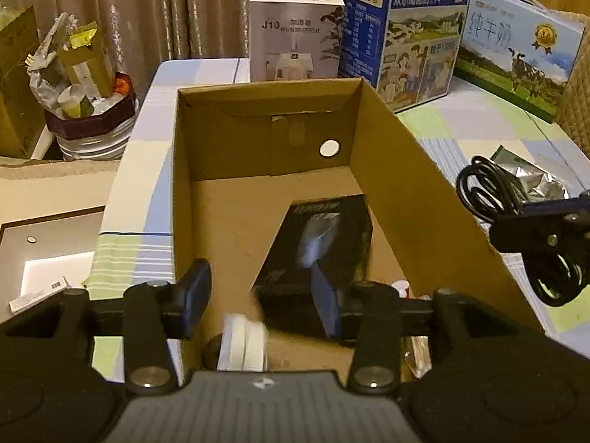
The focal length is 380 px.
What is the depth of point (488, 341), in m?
0.06
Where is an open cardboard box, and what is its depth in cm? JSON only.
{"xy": [401, 156], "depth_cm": 35.3}
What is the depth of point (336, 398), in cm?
5.5
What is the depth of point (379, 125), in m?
0.39
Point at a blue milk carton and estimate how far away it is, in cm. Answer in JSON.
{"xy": [406, 19], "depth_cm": 49.1}
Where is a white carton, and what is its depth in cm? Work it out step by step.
Pixel: (297, 34)
Opposite edges: (247, 31), (342, 31)
Apparent span = 342 − 247 = 95 px
Physical span ≈ 13.5 cm
Depth = focal length × physical span / apparent span = 380 × 13.5 / 95 = 54.0 cm
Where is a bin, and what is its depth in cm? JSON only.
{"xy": [90, 122], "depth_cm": 102.8}
